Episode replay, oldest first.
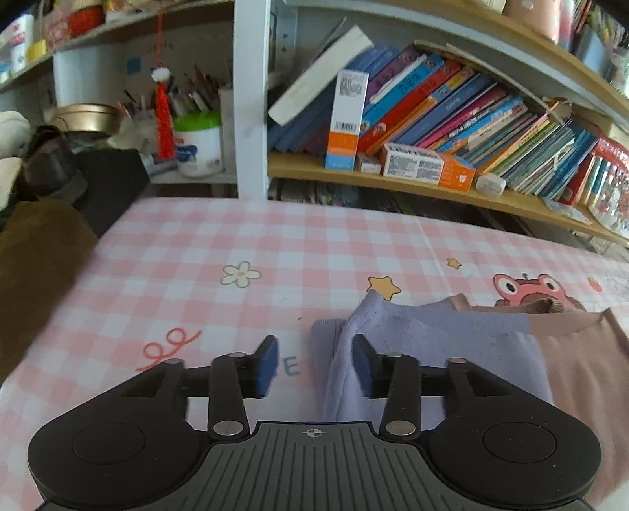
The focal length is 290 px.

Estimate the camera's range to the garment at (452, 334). Roughly 21.1 cm.
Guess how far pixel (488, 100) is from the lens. Roughly 35.1 cm.
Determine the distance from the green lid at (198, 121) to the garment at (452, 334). Roughly 45.1 cm.
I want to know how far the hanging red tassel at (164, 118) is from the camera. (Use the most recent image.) Roughly 34.0 cm.
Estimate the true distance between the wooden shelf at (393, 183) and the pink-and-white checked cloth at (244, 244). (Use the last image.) Roughly 22.8 cm.
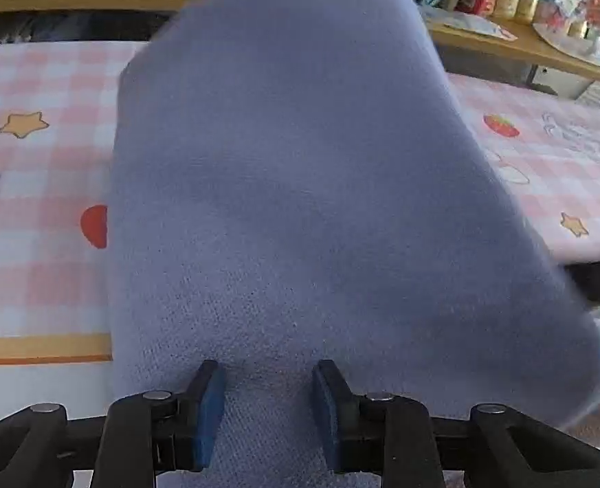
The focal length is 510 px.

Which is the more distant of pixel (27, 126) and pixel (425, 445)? Pixel (27, 126).
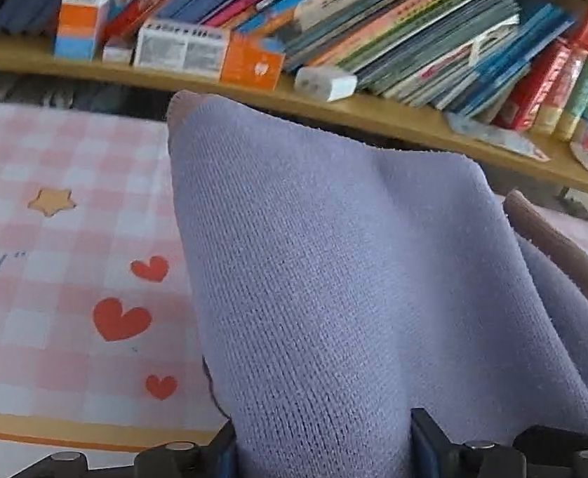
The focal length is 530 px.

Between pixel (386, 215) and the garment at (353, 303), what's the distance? Roughly 6.7 cm.
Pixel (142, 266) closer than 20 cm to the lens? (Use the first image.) No.
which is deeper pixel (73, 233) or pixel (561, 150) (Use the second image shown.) Pixel (561, 150).
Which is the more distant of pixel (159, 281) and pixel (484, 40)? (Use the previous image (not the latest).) Pixel (484, 40).
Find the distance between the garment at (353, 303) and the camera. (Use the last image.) Roughly 14.8 cm.
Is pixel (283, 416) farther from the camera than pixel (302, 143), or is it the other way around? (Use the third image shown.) Pixel (302, 143).
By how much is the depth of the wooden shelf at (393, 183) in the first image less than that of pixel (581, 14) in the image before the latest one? 15.8 cm.
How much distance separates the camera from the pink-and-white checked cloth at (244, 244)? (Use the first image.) Roughly 32.4 cm.
